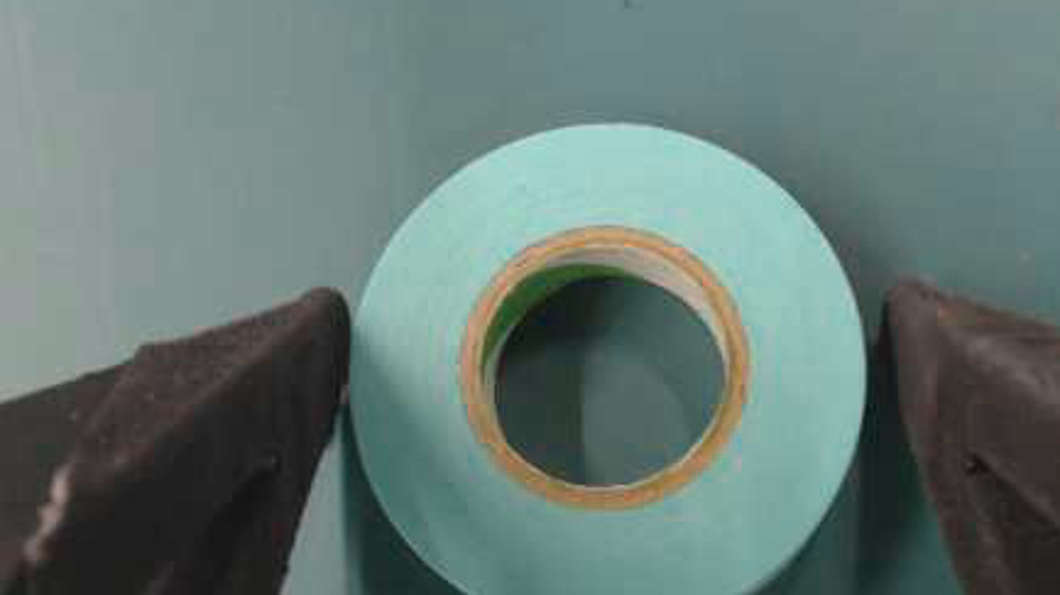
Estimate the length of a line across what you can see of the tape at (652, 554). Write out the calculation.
True size ≈ 5.2 cm
Edge pixels: (384, 251), (828, 505)
Size in pixels = √((828 − 384)² + (505 − 251)²) = 512 px
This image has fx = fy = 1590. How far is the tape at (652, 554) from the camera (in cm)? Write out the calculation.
Distance = focal length × true size ÷ size in pixels = 1590 × 5.2 ÷ 512 = 16.1 cm
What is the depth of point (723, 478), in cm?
15.7
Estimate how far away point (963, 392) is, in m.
0.14
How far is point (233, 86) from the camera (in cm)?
18.6
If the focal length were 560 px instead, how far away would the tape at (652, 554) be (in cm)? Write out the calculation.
Distance = focal length × true size ÷ size in pixels = 560 × 5.2 ÷ 512 = 5.7 cm
